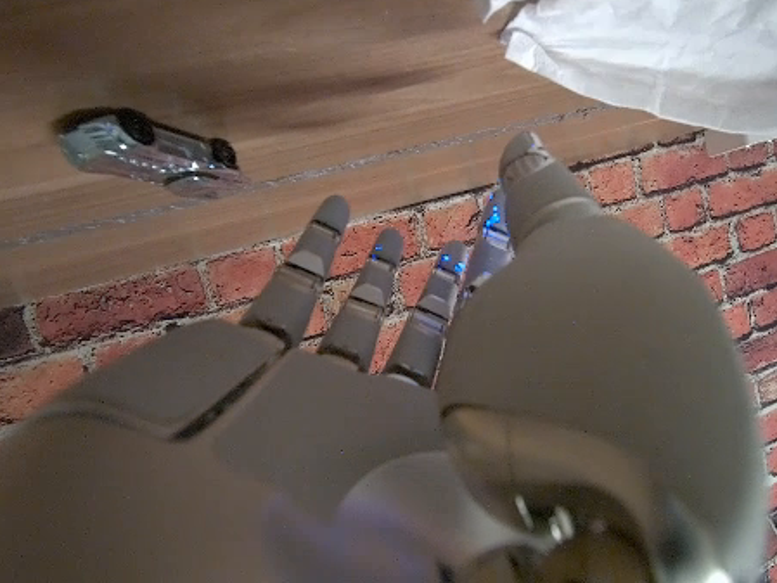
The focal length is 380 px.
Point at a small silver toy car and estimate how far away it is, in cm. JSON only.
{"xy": [113, 142], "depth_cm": 13.7}
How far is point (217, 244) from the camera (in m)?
0.443
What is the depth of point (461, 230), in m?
0.580
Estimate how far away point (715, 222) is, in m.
0.689
